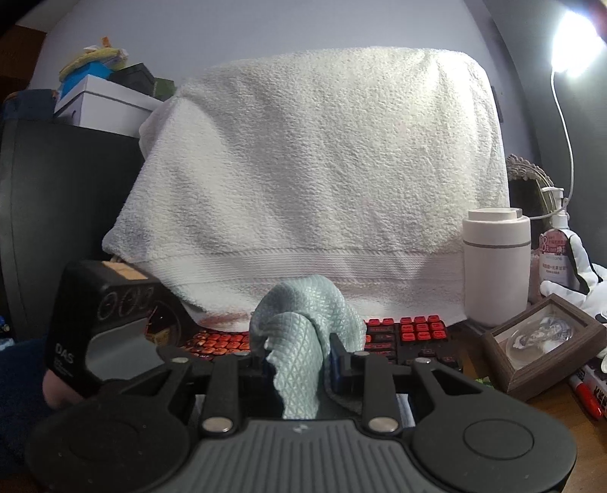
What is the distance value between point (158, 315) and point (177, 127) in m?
0.278

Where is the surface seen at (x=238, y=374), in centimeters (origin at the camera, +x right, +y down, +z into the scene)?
(-2.0, 3.1, 8.5)

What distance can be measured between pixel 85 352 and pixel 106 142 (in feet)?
1.507

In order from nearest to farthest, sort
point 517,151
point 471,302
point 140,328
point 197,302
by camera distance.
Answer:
point 140,328
point 471,302
point 197,302
point 517,151

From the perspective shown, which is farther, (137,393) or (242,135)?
(242,135)

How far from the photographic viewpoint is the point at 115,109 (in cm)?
39.8

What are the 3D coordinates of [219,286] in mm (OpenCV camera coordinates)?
(-111, 14, 379)

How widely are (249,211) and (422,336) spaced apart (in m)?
0.273

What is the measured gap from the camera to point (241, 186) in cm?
37.4

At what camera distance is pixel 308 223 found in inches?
14.81

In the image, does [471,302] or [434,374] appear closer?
[434,374]

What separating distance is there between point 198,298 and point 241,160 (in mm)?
200

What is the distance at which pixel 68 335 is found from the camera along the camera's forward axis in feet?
0.366

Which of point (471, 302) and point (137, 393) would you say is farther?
point (471, 302)

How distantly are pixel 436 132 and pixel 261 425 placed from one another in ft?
1.356

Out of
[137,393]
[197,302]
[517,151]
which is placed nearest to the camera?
[137,393]

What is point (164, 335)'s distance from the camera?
36.6 centimetres

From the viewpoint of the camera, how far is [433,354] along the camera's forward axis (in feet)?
0.837

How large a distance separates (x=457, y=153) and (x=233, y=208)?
1.067 feet

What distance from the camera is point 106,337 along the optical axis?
0.436 ft

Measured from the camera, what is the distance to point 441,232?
0.351 meters

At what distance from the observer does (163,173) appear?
34.4 cm

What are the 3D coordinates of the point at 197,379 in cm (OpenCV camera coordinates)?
(-3.4, 3.4, 8.6)
